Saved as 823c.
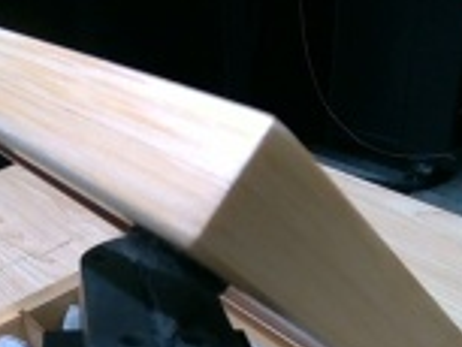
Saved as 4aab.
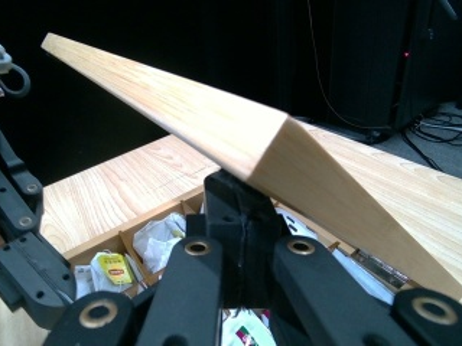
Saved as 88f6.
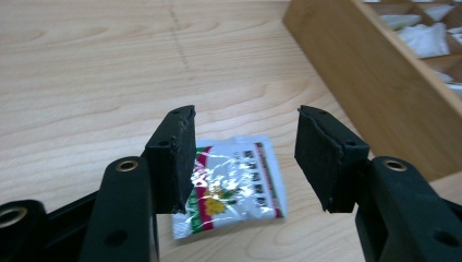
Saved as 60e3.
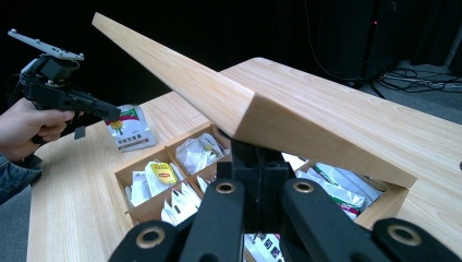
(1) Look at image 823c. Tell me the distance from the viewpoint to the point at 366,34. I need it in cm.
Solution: 175 cm
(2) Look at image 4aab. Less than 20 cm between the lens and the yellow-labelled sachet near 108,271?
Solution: Nope
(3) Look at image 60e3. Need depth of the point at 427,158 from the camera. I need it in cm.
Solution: 33 cm
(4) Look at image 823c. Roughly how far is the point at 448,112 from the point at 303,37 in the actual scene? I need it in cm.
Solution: 39 cm
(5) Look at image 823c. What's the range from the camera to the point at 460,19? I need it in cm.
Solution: 165 cm
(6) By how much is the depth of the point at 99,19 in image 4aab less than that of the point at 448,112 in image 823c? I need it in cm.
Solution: 78 cm
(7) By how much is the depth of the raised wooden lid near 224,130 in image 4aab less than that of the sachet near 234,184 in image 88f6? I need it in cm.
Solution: 10 cm
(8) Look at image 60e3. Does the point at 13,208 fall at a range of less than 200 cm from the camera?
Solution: Yep
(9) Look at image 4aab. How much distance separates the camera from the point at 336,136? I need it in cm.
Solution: 55 cm
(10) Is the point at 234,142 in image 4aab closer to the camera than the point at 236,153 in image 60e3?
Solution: Yep
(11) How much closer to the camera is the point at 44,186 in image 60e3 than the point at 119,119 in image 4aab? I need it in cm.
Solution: 73 cm
